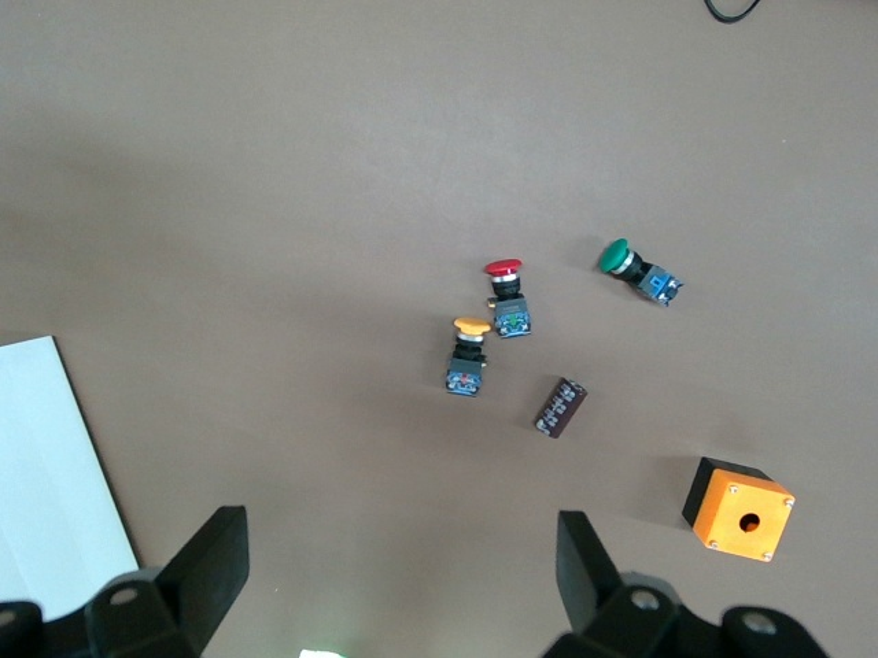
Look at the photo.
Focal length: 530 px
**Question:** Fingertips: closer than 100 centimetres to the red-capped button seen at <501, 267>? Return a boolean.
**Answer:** true

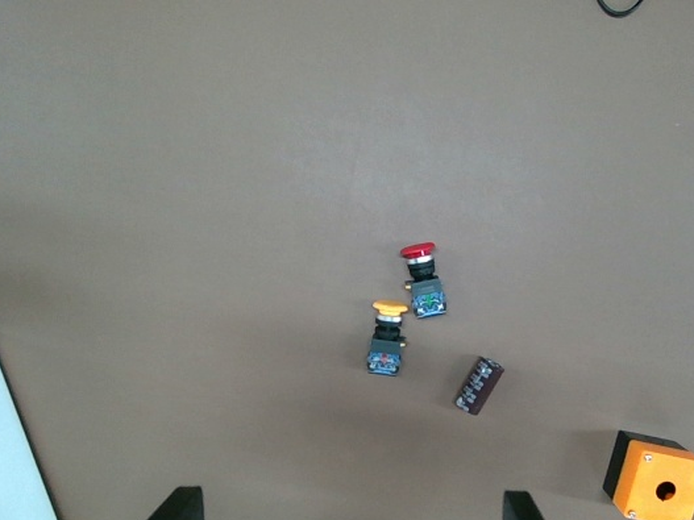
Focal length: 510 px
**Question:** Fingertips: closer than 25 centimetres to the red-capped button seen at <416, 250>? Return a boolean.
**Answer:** false

